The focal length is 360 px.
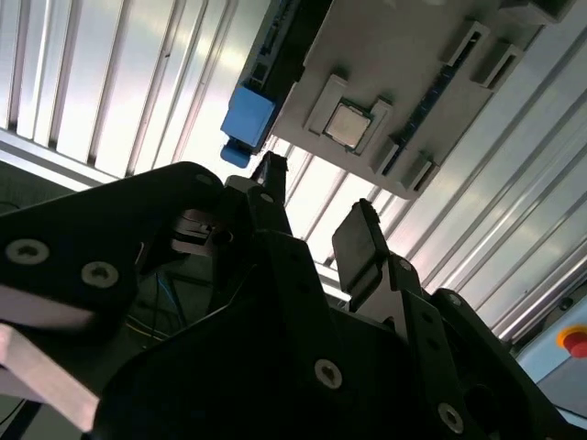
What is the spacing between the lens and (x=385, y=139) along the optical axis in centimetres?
34.6

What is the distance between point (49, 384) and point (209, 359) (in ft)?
0.093

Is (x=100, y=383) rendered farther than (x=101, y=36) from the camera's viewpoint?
No

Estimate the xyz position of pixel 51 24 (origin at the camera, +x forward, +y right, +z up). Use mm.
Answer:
(313, -209, 168)

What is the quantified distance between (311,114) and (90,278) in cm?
28.6

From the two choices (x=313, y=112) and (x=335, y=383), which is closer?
(x=335, y=383)

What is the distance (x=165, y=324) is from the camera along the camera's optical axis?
1.577 m

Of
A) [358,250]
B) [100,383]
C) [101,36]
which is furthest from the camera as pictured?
[101,36]

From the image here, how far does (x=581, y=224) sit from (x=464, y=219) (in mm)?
129

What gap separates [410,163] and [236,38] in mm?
199

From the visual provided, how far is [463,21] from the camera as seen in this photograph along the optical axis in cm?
29.7

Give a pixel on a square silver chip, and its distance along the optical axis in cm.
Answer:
(348, 124), 33.2 cm

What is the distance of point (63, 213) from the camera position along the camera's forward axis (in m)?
0.077

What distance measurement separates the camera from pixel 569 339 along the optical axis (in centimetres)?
41.0

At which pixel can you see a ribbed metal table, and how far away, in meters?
[93,82], 0.336 meters

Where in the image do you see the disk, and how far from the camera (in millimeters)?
(249, 118), 189 millimeters

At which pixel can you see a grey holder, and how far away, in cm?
(404,55), 31.0 cm

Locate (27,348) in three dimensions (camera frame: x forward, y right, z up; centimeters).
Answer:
(6.4, -4.7, -2.3)

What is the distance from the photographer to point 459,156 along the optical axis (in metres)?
0.361

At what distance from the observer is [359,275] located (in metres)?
0.134

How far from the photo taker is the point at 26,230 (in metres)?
0.070

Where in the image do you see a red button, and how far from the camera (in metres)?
(573, 342), 0.405 metres
